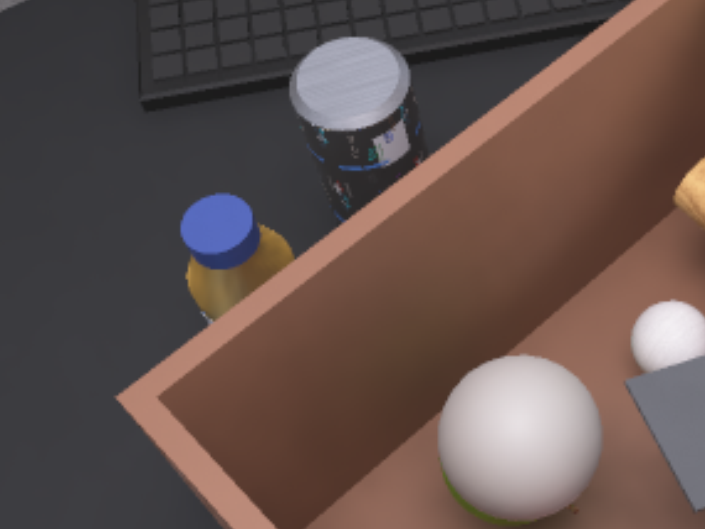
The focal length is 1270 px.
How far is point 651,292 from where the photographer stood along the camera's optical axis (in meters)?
0.63

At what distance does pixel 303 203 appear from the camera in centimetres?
70.6

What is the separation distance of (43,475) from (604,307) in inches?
11.09

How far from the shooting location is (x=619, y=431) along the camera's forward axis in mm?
597

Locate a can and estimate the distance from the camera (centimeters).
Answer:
(357,119), 55.9 centimeters

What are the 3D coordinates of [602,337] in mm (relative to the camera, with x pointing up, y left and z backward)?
(-37, -124, -625)

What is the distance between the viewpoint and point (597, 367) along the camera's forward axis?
617 mm

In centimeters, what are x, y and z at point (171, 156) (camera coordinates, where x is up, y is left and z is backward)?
(5.9, 9.6, -73.9)

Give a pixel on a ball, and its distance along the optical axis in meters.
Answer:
(520,438), 0.471 meters

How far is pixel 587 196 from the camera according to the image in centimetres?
58.0

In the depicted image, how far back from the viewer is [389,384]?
56.9 cm

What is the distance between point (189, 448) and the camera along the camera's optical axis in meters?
0.45

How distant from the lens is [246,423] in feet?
1.68
